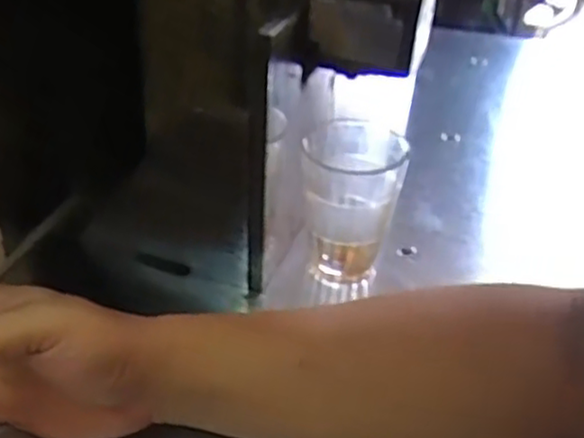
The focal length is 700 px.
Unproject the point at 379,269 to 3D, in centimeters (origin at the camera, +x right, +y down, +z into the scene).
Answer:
(6.2, 3.7, 51.0)

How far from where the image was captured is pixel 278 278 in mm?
492

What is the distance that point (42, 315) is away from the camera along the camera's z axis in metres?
0.31

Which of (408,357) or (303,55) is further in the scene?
(303,55)

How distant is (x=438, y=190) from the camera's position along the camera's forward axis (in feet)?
1.86

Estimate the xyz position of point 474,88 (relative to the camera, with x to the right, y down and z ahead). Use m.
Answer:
(0.180, -0.129, 0.732)

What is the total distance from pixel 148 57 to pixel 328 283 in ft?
0.64

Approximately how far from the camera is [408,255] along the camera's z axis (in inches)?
20.30

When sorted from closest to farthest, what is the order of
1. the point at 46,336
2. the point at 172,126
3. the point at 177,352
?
1. the point at 46,336
2. the point at 177,352
3. the point at 172,126

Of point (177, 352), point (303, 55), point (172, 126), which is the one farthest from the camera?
point (172, 126)

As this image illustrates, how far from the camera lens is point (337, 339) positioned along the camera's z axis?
34.9 cm

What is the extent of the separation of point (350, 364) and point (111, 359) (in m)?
0.12

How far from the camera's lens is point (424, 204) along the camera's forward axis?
549 mm

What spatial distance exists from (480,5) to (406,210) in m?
1.66

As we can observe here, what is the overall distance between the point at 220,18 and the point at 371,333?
0.708ft

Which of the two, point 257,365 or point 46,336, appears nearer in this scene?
point 46,336

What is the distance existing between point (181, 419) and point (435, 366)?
0.13 meters

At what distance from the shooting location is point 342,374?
1.139ft

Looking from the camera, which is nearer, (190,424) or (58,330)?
(58,330)

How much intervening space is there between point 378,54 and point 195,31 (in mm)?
114

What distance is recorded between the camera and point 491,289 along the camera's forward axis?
377mm

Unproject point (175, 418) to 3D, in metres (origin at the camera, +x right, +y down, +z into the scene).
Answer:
(-0.061, 0.105, 0.361)

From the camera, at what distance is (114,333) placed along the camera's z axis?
33.5 cm
